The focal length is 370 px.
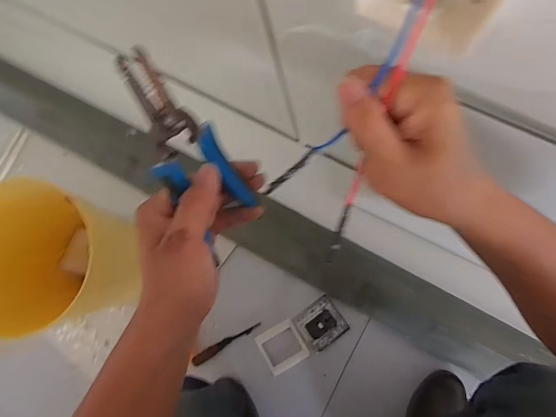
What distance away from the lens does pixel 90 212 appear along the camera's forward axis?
0.537 metres

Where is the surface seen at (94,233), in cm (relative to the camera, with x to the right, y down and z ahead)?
(-25.5, 3.6, 54.2)

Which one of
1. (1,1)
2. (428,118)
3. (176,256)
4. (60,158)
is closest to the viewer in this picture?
(428,118)

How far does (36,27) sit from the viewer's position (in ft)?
3.080

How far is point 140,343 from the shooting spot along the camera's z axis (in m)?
0.284

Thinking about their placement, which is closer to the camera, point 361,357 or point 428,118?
point 428,118

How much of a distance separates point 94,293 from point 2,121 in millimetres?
580

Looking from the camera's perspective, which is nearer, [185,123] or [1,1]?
[185,123]

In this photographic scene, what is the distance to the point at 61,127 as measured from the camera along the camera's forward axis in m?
0.840

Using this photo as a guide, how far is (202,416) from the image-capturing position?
392 millimetres

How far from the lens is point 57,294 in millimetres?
636

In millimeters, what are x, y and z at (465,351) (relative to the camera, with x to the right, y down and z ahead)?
(333, 254, 639)

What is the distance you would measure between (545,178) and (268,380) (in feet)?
3.453

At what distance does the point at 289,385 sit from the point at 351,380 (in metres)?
0.118

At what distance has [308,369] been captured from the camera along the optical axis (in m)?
0.710

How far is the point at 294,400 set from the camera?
700 mm

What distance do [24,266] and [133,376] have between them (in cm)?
41.4

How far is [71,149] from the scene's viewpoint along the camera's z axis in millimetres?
837

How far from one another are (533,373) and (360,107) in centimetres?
35.5

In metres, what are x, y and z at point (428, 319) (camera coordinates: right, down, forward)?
(0.279, 0.204, 0.671)

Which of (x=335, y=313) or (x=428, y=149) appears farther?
(x=335, y=313)

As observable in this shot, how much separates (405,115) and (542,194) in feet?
3.876

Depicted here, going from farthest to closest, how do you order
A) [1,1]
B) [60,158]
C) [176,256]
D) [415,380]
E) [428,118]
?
[1,1] > [60,158] > [415,380] > [176,256] > [428,118]
